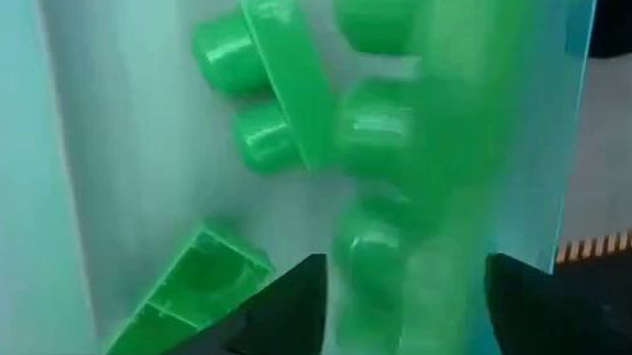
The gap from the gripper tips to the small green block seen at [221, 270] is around 0.076 m.
